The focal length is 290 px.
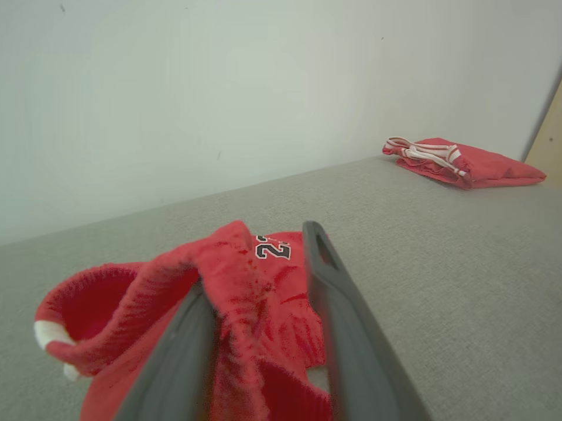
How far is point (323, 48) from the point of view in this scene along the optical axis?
57.0 centimetres

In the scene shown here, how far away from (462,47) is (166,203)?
0.816 meters

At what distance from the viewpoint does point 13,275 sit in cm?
25.8

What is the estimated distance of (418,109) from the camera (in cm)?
76.5

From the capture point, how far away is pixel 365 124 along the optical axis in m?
0.706

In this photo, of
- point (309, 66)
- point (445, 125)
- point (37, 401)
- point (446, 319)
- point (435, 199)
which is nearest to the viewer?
point (37, 401)

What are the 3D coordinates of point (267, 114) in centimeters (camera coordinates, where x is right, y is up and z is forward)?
(-2.7, 19.3, 57.7)

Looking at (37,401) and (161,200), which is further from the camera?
(161,200)

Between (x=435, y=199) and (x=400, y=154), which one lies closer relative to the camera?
(x=435, y=199)

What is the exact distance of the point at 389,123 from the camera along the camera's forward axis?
741 mm

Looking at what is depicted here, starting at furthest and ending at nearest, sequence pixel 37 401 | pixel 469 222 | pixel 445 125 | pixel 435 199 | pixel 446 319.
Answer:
pixel 445 125 → pixel 435 199 → pixel 469 222 → pixel 446 319 → pixel 37 401

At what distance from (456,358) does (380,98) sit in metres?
0.621

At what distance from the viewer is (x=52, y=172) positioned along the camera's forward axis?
0.443m

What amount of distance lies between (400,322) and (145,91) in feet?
1.599

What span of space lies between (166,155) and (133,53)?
0.548ft

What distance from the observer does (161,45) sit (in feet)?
1.453

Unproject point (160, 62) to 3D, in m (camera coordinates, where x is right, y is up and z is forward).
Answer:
(-0.194, 0.238, 0.452)

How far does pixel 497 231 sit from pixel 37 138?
0.653 metres

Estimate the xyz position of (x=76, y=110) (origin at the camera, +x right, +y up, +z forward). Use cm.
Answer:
(-31.7, 15.7, 42.5)

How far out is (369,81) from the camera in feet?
2.146

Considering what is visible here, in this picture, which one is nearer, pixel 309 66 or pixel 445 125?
pixel 309 66

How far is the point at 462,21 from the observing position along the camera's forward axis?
69.8cm

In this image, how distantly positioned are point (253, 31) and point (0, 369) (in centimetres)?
55.2
